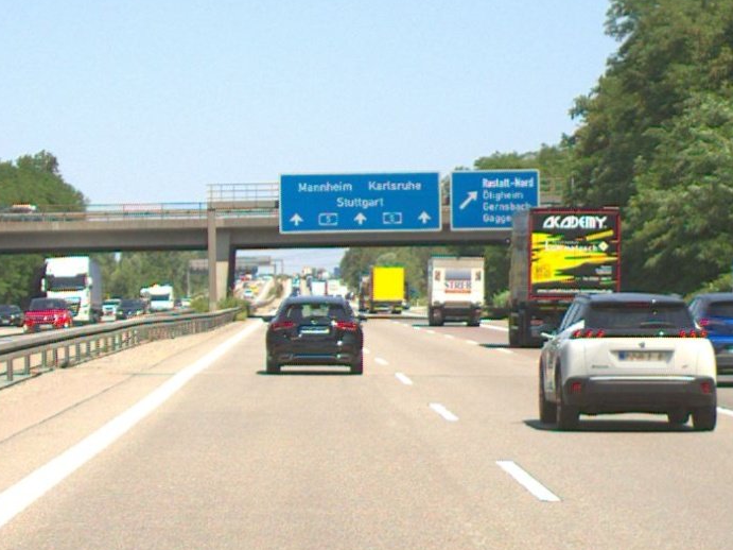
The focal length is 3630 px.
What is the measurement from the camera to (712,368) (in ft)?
127

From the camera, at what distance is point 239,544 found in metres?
21.7

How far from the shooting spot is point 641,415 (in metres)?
38.9

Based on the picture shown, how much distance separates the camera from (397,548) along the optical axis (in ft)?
69.3
